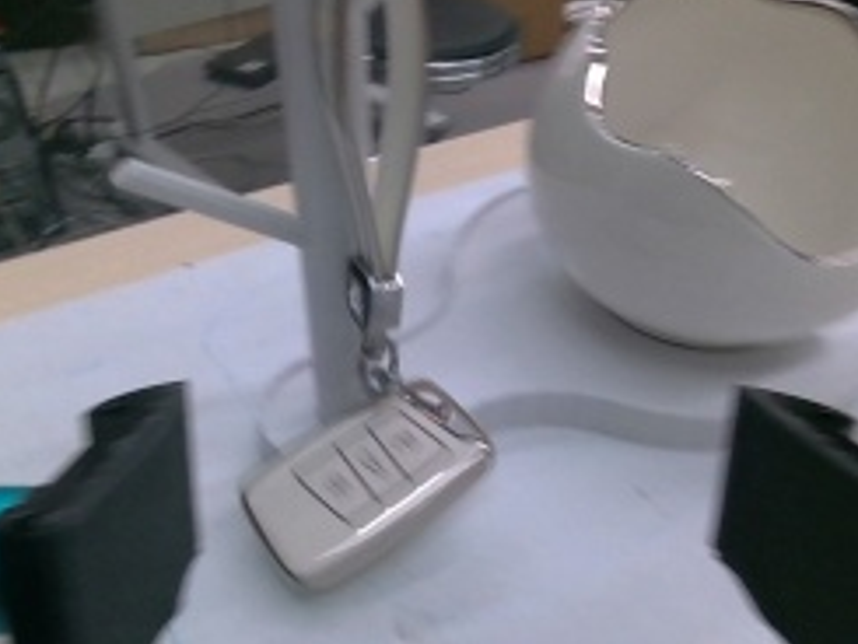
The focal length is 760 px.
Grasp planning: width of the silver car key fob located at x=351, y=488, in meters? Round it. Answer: roughly 0.04 meters
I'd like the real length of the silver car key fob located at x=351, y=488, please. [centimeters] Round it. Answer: It's about 7 centimeters long.
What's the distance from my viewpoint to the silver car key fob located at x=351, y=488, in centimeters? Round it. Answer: Roughly 22 centimeters.
